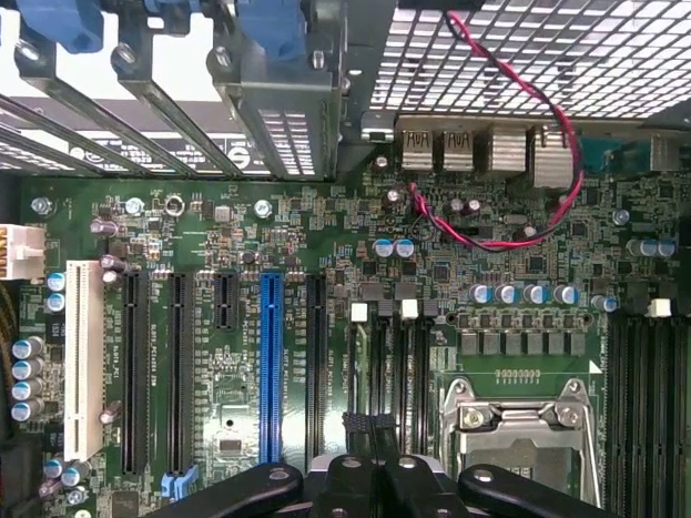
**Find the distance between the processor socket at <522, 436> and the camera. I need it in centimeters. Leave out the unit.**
20

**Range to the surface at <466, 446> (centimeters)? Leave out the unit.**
20

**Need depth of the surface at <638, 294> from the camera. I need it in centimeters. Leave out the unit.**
20

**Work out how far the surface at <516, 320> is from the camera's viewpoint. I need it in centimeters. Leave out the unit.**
21

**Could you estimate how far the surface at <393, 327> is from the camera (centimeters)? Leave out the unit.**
20

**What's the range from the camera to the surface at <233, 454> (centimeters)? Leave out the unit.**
20

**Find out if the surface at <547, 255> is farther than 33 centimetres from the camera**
no

